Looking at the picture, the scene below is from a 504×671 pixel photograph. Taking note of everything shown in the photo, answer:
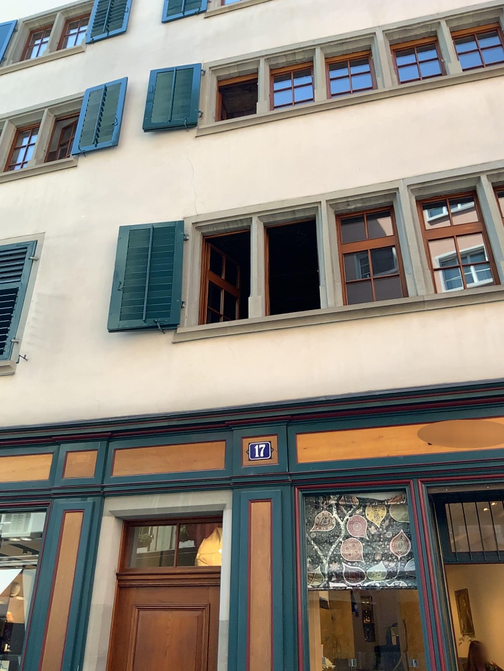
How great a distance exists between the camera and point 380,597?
167 inches

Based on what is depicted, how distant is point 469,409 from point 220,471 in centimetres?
213

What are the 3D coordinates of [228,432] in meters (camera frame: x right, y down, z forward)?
(-0.22, 0.87, 4.93)

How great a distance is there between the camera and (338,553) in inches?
174

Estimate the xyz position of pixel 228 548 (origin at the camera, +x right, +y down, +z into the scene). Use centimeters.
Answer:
(-20, 175, 457)

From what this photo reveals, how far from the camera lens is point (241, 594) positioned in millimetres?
4352

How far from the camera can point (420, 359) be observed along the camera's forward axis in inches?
189

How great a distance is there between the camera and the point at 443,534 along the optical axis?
420cm

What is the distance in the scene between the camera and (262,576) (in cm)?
434

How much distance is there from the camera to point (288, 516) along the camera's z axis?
4551mm

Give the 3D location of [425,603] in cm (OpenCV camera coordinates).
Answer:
(122, 192, 399)

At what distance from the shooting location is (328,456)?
15.3 ft

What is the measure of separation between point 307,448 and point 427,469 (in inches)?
38.5

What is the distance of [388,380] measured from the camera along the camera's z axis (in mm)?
4844
